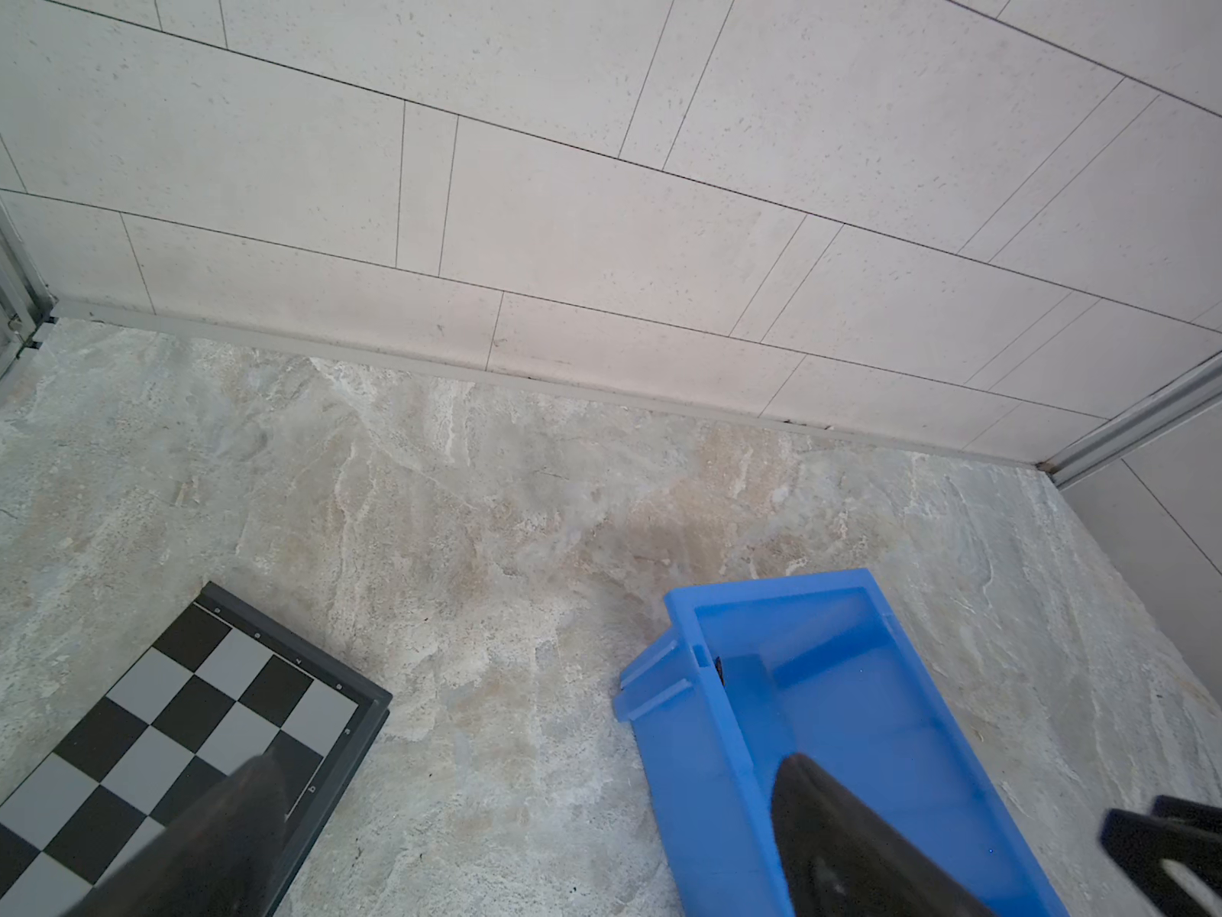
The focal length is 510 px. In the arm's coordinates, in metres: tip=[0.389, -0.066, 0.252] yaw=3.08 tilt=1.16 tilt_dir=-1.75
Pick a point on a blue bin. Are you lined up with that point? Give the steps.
Blue bin: pixel (822, 689)
Going straight down, the gripper lands at: (424, 859)
Error right in the image ≈ 0.255 m
Error up in the image ≈ 0.090 m
Image right, in the arm's axes = (cos(yaw), sin(yaw)) = (cos(3.08), sin(3.08)) = (-0.998, 0.062)
Image up, in the arm's axes = (-sin(yaw), cos(yaw)) = (-0.062, -0.998)
Move = error right × image right + error up × image up = 0.255 × (-0.998, 0.062) + 0.090 × (-0.062, -0.998) = (-0.260, -0.074) m
New position = tip + move = (0.389, -0.066) + (-0.260, -0.074) = (0.129, -0.140) m
Distance to move = √((-0.260)² + (-0.074)²) = 0.270 m
Lined up (within 0.02 m)? 0.270 ≥ 0.02, so no
